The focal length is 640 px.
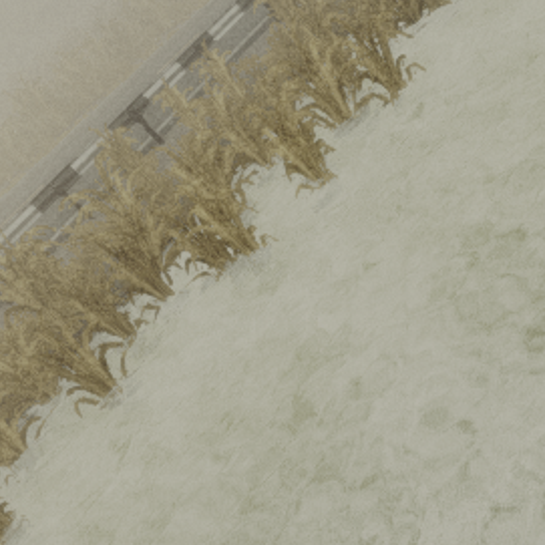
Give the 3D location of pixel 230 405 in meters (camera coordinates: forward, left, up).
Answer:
(7.20, 0.40, -1.38)

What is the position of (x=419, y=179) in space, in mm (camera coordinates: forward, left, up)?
(7702, -1835, 1158)

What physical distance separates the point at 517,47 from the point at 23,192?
12.8 metres

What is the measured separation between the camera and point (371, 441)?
5566mm

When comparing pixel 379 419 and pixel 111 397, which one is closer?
pixel 379 419

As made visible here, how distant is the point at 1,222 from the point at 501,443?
45.2 feet

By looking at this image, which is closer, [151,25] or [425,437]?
[425,437]

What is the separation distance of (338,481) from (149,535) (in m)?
2.19

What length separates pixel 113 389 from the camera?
7.86 meters

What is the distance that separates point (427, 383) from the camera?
5554 mm

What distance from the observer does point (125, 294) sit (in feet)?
31.2

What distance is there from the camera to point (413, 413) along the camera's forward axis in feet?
17.9

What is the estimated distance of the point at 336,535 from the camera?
17.0 ft

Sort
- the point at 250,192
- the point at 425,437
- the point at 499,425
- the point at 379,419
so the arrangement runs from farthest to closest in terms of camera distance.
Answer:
the point at 250,192
the point at 379,419
the point at 425,437
the point at 499,425

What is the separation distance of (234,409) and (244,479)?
37.3 inches

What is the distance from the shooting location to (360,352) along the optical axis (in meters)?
6.36

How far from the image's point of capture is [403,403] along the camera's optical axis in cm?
559

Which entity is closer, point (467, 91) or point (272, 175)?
point (467, 91)

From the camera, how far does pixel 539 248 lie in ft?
18.6

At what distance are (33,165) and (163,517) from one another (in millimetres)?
15922

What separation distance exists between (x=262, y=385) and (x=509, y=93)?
4656 mm

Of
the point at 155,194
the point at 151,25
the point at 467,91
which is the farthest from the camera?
the point at 151,25
